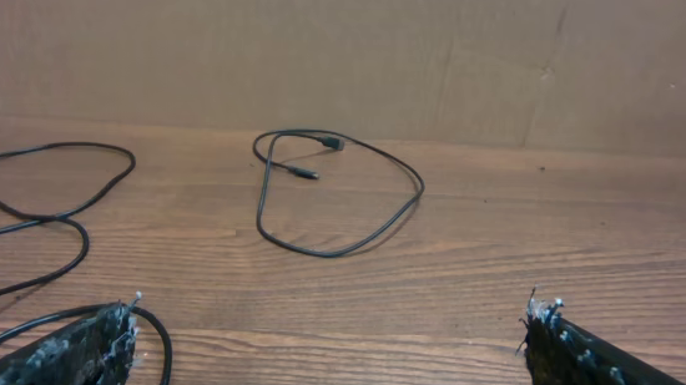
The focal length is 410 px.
Please estimate how far pixel (599, 295) lies from pixel (621, 191). [centimeters] No need to be exact. roughly 24 centimetres
Pixel (200, 254) is how far from the camera, in centimeters? No need to be exact. Maybe 37 centimetres.
How far into the scene is pixel (141, 72), counting from the camera, in centimeters? No need to be exact. I'd estimate 58 centimetres.
Could you check which is nearer to the camera, pixel (245, 224) or pixel (386, 355)? Looks like pixel (386, 355).
For this photo, is pixel (512, 214) or pixel (599, 295) closer to the camera? Pixel (599, 295) is the nearer one.
How far apart are pixel (141, 72) and pixel (245, 224) in real space, point to point, in centimeters? No need to be exact. Approximately 33 centimetres.
